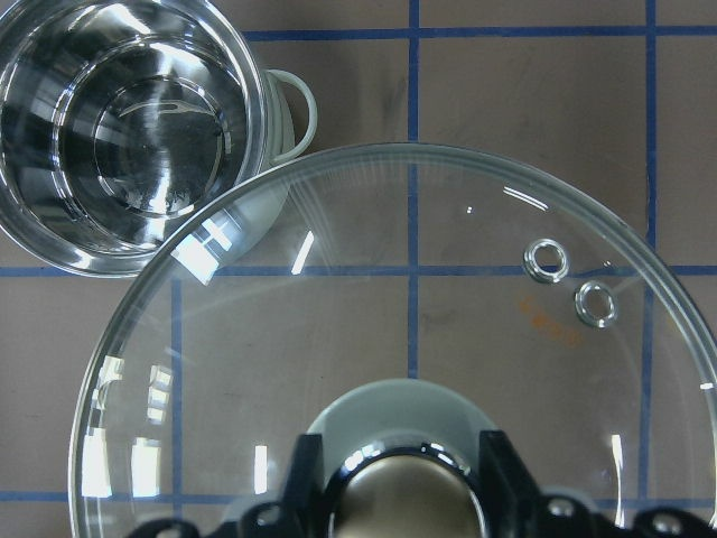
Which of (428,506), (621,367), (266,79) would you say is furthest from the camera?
(621,367)

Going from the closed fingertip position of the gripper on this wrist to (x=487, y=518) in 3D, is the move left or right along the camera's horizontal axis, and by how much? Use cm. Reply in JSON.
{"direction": "right", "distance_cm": 2.2}

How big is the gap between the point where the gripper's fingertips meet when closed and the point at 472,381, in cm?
36.7

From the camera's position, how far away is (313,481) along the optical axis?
5.05 inches

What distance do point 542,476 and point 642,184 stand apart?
0.986 feet

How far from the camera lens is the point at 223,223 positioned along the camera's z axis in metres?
0.213

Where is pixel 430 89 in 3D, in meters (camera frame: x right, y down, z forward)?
(0.065, -0.176, 0.517)

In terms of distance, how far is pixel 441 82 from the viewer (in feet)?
1.694

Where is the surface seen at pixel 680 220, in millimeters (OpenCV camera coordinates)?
(314, -45, 514)

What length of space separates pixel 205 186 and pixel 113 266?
0.379 feet

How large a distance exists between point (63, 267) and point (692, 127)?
1.924 ft

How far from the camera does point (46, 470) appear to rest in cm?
54.1

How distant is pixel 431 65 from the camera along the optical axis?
20.31 inches

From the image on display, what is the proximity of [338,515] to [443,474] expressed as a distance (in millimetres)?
28

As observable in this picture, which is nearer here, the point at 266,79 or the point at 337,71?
the point at 266,79

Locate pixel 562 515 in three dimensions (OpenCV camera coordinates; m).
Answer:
(0.041, 0.052, 0.107)

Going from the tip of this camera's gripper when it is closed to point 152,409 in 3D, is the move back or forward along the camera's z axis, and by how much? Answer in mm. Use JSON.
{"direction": "forward", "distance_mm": 57}

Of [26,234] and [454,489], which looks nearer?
[454,489]

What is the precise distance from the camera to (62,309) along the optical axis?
1.756 ft

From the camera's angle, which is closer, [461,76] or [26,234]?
[26,234]

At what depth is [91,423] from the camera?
0.195 metres

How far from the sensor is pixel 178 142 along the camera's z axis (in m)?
0.482

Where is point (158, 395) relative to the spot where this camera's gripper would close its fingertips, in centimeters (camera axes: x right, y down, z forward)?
(-9.8, -0.5, 6.0)

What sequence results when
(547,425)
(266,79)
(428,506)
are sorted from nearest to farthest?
(428,506) → (266,79) → (547,425)

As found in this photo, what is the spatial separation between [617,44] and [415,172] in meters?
0.421

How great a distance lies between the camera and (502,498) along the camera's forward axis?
129 mm

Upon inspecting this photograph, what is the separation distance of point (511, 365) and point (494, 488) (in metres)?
0.389
